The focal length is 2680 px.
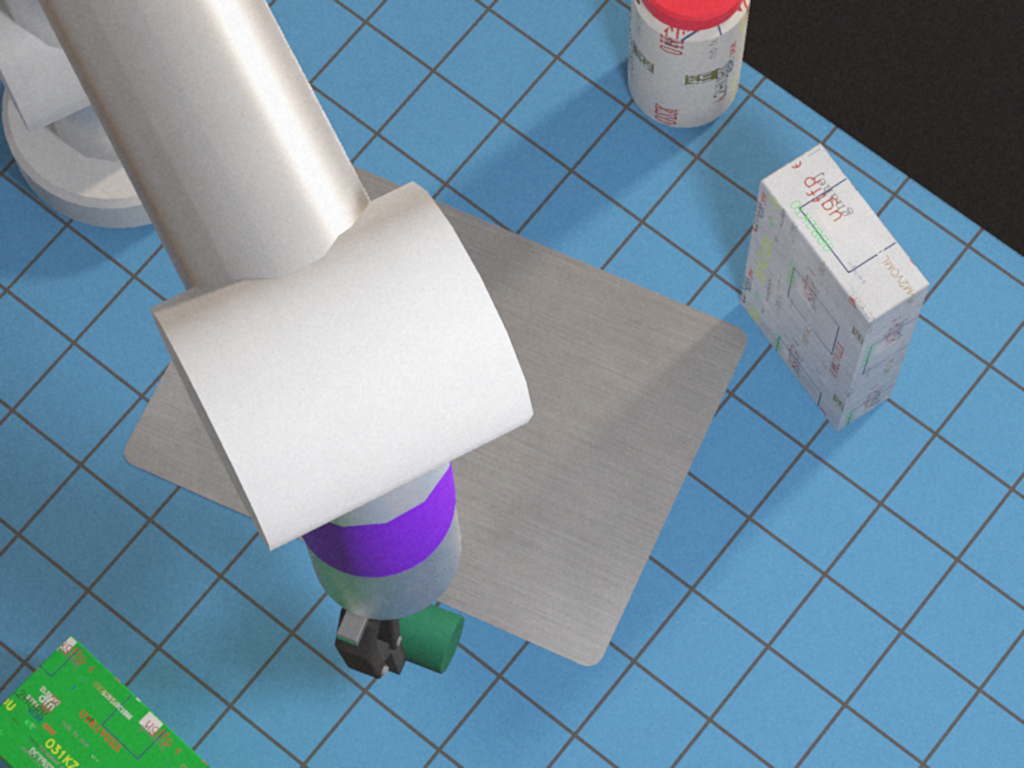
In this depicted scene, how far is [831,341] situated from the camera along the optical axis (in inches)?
53.20

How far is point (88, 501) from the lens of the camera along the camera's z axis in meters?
1.429

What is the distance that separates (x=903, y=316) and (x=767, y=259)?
0.091m

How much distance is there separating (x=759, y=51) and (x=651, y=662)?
878mm

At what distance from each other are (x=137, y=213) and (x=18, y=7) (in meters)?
0.206

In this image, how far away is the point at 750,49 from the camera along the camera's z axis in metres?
2.167

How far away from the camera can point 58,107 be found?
1344mm

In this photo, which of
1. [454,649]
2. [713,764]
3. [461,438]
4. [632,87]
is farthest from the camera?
[632,87]

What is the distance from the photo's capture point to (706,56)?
1.409 meters

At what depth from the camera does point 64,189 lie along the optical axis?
1.452 m

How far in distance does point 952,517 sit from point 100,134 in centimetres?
49.5

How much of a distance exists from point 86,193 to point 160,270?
0.194ft

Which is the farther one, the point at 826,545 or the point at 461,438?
the point at 826,545

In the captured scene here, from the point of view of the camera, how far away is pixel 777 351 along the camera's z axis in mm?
1448

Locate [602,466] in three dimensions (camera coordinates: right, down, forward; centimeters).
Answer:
(4.8, 4.4, 143.0)

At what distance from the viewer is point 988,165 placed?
2.046 meters

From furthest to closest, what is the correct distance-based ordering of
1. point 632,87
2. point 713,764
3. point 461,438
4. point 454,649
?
point 632,87 → point 713,764 → point 454,649 → point 461,438

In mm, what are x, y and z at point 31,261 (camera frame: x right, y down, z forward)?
(-264, -67, 1476)

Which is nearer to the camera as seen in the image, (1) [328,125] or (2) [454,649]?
(1) [328,125]

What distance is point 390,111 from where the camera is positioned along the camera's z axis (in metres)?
1.503

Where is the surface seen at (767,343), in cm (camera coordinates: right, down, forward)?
(13.8, -2.2, 145.2)
